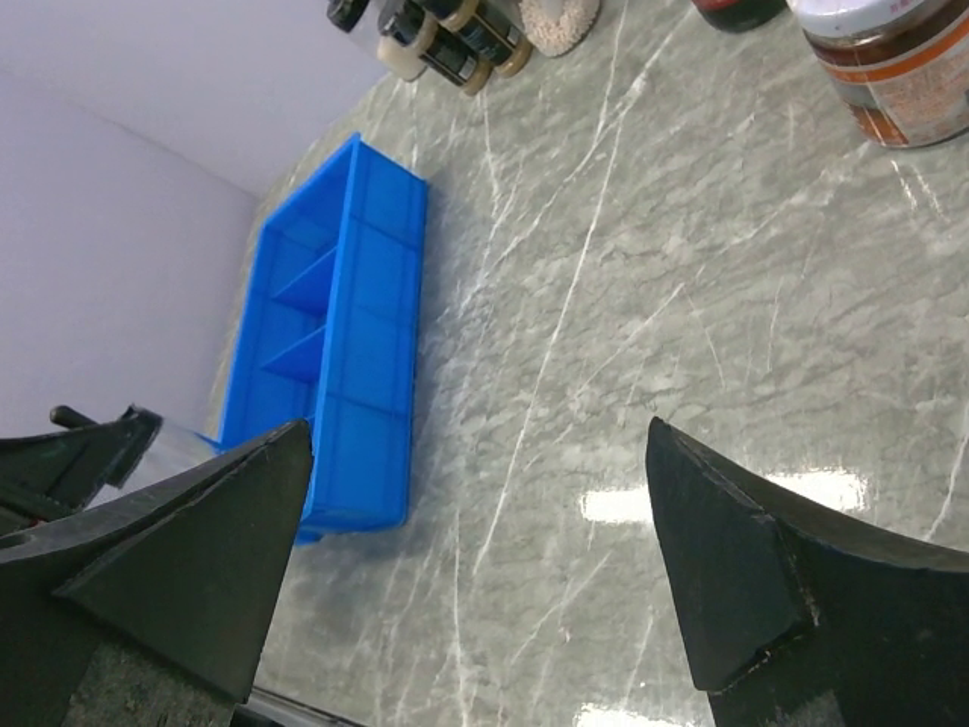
How far to the left or right of where the gripper is pointing is the jar at column 894, row 56 (centimetres)? A rough figure will do.

16 to the right

How far left or right of the fingertips is the blue tray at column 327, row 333 (centimetres)? A rough figure will do.

12 to the left

gripper pushed 11cm where it points... still short of the jar at column 894, row 56? (yes/no)

yes

How far forward along the gripper's pointing direction does the blue tray sit relative to the gripper's fingertips (centimetres)? A rough figure will do. Leave out the unit.

22

